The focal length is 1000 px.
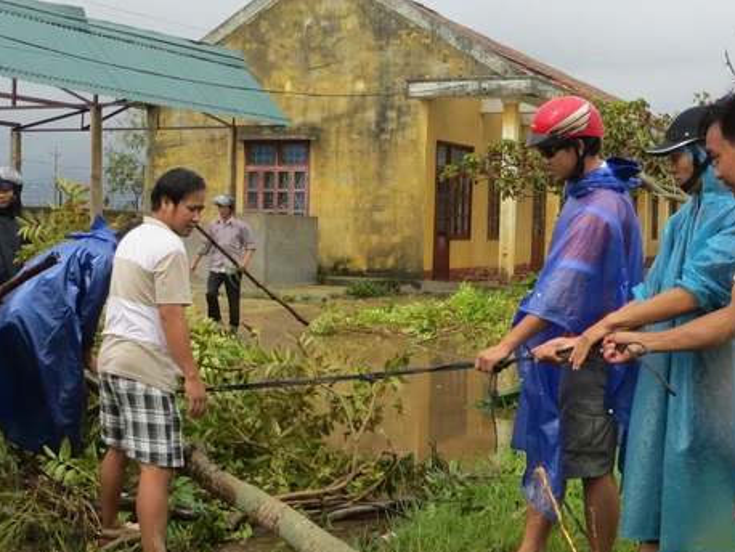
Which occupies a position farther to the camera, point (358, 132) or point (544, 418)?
point (358, 132)

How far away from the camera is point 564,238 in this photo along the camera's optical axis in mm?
3900

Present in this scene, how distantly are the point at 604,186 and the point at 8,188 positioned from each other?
4354 millimetres

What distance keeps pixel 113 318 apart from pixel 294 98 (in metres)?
16.2

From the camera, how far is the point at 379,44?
19263mm

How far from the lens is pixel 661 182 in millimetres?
12167

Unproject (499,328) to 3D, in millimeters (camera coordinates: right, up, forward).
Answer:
(1680, -655, 12800)

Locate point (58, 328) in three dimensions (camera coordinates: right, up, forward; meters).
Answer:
(-1.43, -0.24, 4.64)

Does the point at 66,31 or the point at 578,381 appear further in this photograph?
the point at 66,31

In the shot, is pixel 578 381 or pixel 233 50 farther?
pixel 233 50

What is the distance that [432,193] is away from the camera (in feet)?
63.4

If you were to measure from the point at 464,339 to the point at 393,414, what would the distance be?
15.3ft

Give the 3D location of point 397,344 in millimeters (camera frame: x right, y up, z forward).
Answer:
(364, -830, 12362)

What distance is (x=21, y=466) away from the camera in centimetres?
524

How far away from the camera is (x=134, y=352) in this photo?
14.1 ft

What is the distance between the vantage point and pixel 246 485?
4.55 meters

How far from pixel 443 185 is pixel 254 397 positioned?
47.6 ft

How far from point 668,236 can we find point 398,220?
1566 cm

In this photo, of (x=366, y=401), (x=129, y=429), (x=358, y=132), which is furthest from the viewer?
(x=358, y=132)

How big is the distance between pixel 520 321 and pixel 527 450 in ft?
1.76

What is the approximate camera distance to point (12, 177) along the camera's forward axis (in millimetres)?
6635

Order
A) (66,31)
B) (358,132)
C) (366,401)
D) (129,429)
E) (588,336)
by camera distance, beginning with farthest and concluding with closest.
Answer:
(358,132)
(66,31)
(366,401)
(129,429)
(588,336)

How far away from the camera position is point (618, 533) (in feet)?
12.8
